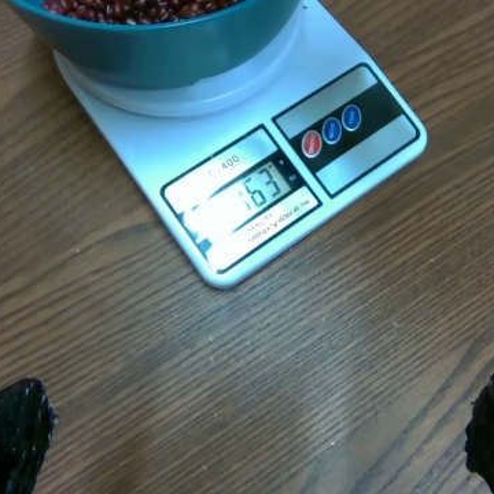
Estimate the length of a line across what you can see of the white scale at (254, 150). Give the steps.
Actual size ≈ 15.0 cm
Opposite edges: (135, 177), (344, 30)
Apparent size = √((344 - 135)² + (177 - 30)²) = 256 px
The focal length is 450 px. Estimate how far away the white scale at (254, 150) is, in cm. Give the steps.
Distance from the camera = focal length × actual size / apparent size = 450 × 15.0 / 256 = 26.4 cm
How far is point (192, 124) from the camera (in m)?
0.24
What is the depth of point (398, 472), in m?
0.22
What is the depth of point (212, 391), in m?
0.23
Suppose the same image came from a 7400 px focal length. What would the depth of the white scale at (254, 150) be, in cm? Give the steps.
Distance from the camera = focal length × actual size / apparent size = 7400 × 15.0 / 256 = 433.6 cm
